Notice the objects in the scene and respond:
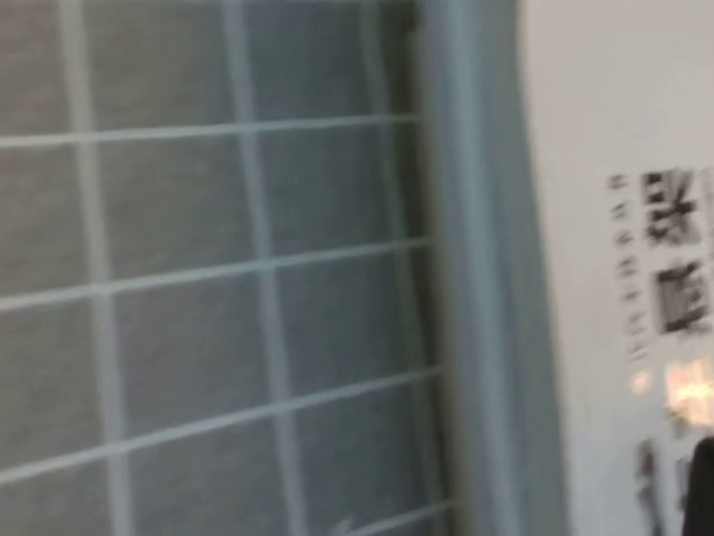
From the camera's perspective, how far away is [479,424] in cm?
29.5

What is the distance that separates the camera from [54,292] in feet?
0.896

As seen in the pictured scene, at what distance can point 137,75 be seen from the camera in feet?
0.972

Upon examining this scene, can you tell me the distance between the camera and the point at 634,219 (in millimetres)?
306

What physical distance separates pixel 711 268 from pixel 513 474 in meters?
0.089

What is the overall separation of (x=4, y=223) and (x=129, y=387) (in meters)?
0.052

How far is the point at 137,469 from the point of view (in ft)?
0.900

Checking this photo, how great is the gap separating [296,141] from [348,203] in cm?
2.4

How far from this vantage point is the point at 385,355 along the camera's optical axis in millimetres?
318

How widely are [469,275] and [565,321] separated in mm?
29

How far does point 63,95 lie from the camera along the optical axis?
11.22 inches

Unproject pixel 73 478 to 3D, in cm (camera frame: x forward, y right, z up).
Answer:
(26.6, -7.0, -5.2)

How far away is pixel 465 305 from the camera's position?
29.8 centimetres

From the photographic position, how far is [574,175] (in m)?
0.297

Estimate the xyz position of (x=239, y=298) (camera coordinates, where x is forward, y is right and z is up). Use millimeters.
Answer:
(297, -33, -8)

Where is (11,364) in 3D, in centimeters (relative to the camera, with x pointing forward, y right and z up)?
(26.4, -8.5, -2.4)

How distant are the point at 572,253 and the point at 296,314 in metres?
0.079

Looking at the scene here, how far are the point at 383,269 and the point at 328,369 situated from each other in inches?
1.44
